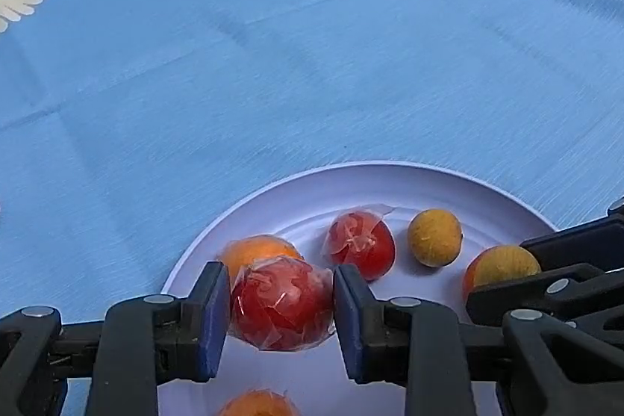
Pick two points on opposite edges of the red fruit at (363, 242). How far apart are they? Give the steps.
Actual span: about 3.2 cm
Edges: (332, 224), (394, 260)
Span in pixels = sqrt((394 - 332)^2 + (260 - 224)^2) = 72 px
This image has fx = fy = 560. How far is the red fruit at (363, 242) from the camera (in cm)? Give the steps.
Distance = focal length * actual span / span in pixels = 560 * 3.2 / 72 = 24.9 cm
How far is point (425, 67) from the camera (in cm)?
36.8
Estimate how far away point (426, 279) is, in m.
0.25
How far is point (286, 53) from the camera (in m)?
0.38
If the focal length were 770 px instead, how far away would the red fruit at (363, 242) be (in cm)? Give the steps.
Distance = focal length * actual span / span in pixels = 770 * 3.2 / 72 = 34.2 cm
